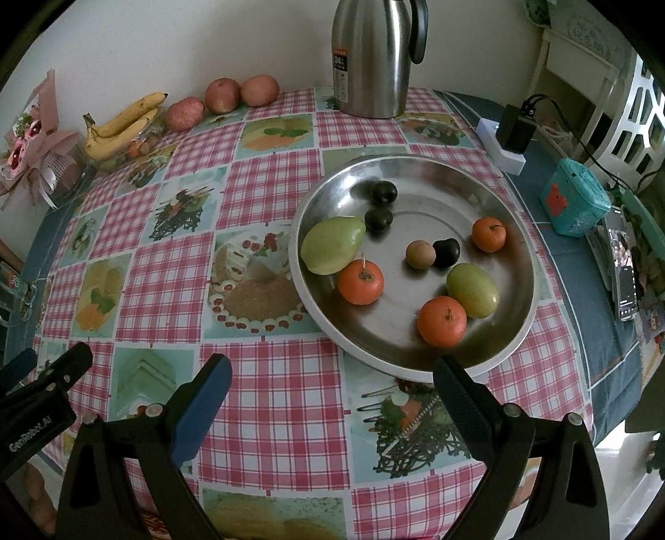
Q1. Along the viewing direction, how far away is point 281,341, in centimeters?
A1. 20.2 centimeters

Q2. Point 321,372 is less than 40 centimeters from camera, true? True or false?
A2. True

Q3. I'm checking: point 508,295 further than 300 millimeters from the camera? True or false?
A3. False

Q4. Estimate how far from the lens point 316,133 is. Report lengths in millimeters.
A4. 338 millimeters

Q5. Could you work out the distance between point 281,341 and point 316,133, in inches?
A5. 11.5 inches

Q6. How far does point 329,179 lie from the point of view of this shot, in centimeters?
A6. 24.4 centimeters

